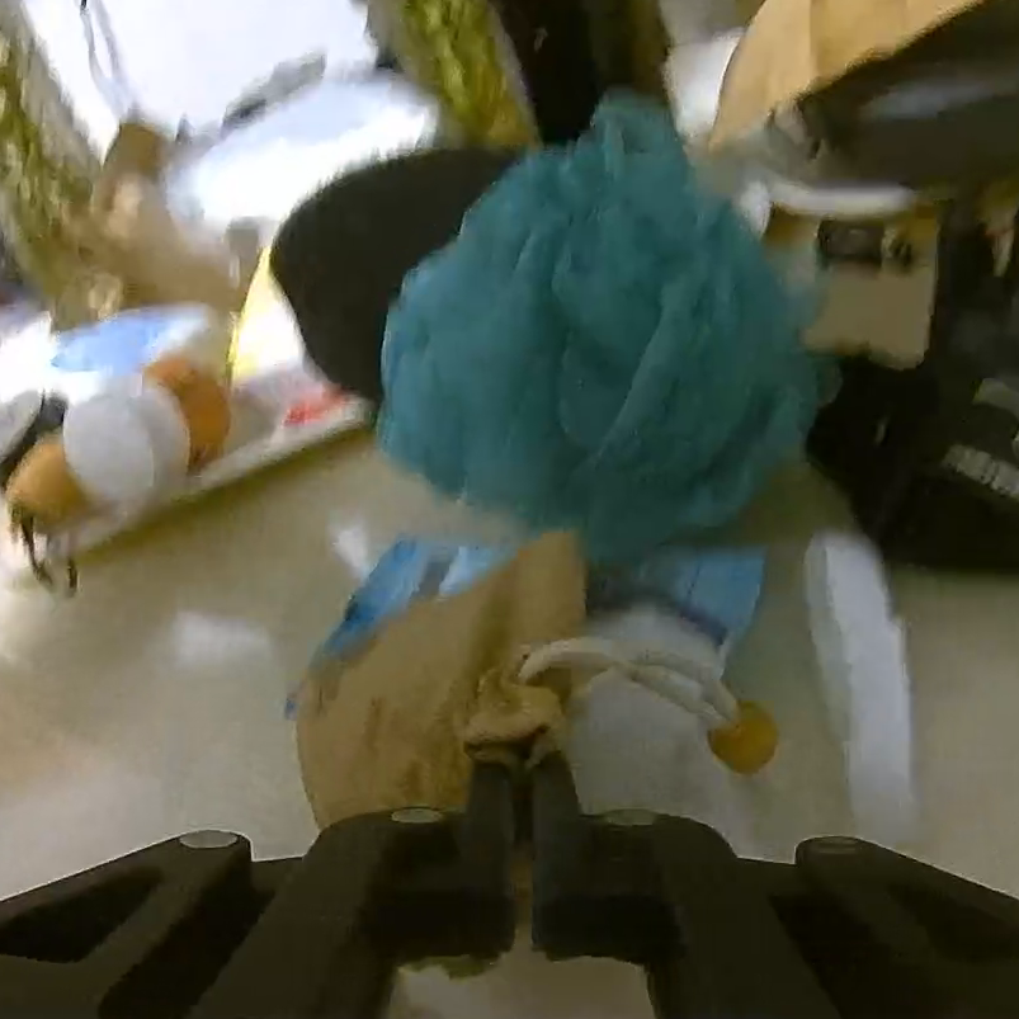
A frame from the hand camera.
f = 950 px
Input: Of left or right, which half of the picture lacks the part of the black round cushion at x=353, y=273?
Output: Right
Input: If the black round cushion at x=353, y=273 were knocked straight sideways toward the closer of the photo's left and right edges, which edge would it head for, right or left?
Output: Left
